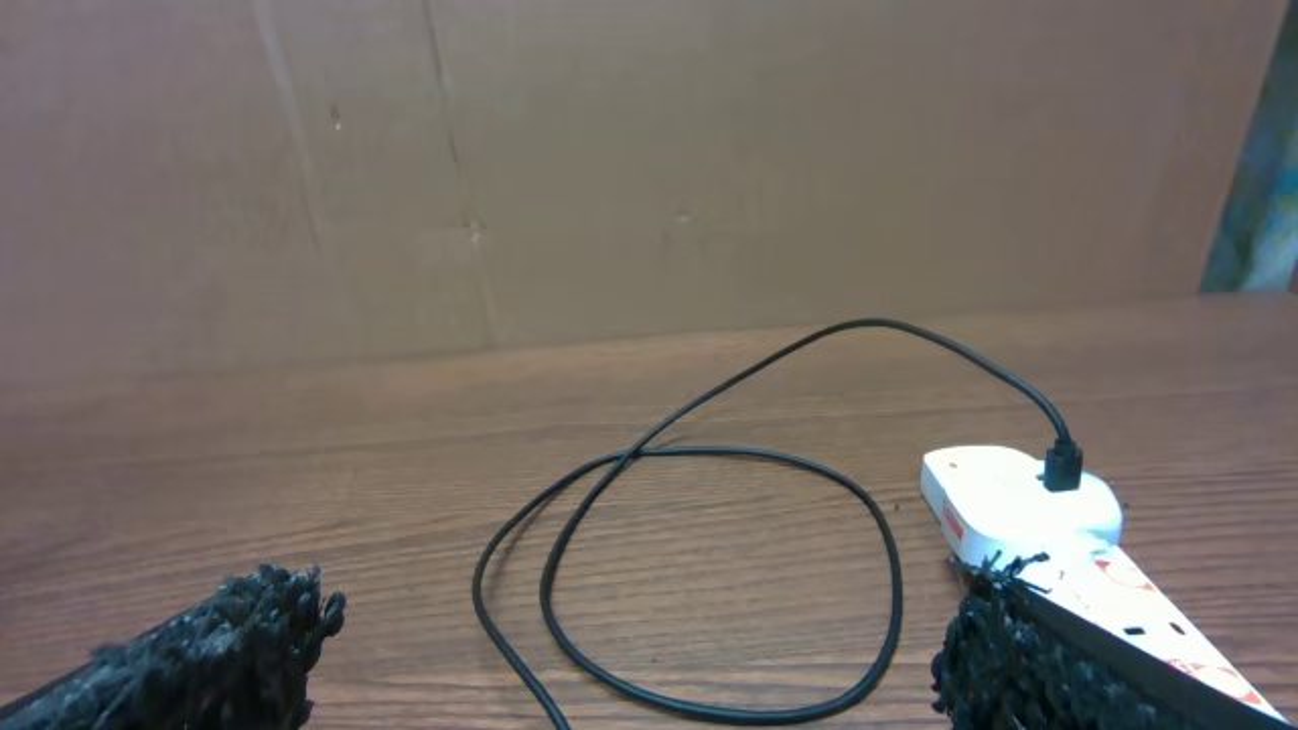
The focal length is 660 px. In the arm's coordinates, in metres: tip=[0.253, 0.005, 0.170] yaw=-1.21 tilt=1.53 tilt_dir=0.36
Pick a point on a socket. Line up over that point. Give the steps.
Socket: pixel (1008, 509)
Where the gripper would land: below the picture
Error right in the picture: about 0.151 m
Error up in the picture: about 0.163 m
Picture right, in the arm's axes = (cos(yaw), sin(yaw)) = (cos(-1.21), sin(-1.21)) = (0.353, -0.936)
Picture up, in the arm's axes = (-sin(yaw), cos(yaw)) = (0.936, 0.353)
Move = error right * picture right + error up * picture up = 0.151 * (0.353, -0.936) + 0.163 * (0.936, 0.353) = (0.206, -0.084) m
Target = tip + move = (0.253, 0.005) + (0.206, -0.084) = (0.459, -0.079) m
Length of the move = sqrt(0.206^2 + (-0.084)^2) = 0.222 m
Lined up before moving (within 0.02 m)? 0.222 >= 0.02, so no
